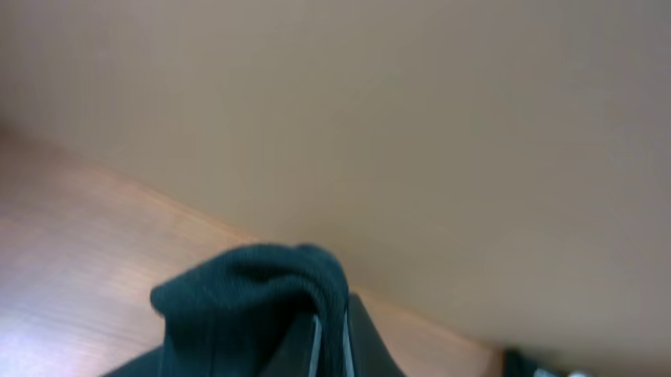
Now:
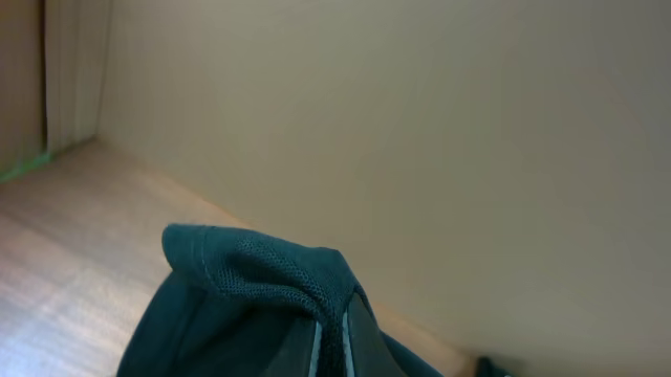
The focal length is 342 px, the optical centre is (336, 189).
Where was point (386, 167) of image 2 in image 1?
[404, 136]
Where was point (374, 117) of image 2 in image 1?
[387, 65]
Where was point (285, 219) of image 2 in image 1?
[272, 207]
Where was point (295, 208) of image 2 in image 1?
[282, 194]
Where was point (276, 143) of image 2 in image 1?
[247, 112]
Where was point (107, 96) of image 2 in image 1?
out of view
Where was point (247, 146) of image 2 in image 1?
[209, 117]
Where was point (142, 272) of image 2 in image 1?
[85, 300]
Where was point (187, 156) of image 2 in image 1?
[131, 135]
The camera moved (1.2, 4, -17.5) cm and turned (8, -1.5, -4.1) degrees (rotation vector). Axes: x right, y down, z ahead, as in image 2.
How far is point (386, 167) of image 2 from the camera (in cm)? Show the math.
In image 1: (404, 136)
Lens distortion: small
Without the rotation = (404, 136) rotated by (-8, 1.5, 4.1) degrees = (414, 189)
Parallax in x = 414 - 386 = 28 px
Pixels from centre = 414 - 336 = 78 px
Depth = (focal length · move right - pixels from centre · move ahead) / parallax = (342 · 1.2 - 78 · (-17.5)) / 28 = (410.4 - (-1365)) / 28 = 1775.4 / 28 = 63.4 cm
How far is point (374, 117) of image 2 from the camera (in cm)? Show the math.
In image 1: (387, 65)
Lens distortion: small
Without the rotation = (387, 65) rotated by (-8, 1.5, 4.1) degrees = (401, 120)
Parallax in x = 401 - 374 = 27 px
Pixels from centre = 401 - 336 = 65 px
Depth = (focal length · move right - pixels from centre · move ahead) / parallax = (342 · 1.2 - 65 · (-17.5)) / 27 = (410.4 - (-1137.5)) / 27 = 1547.9 / 27 = 57.3 cm
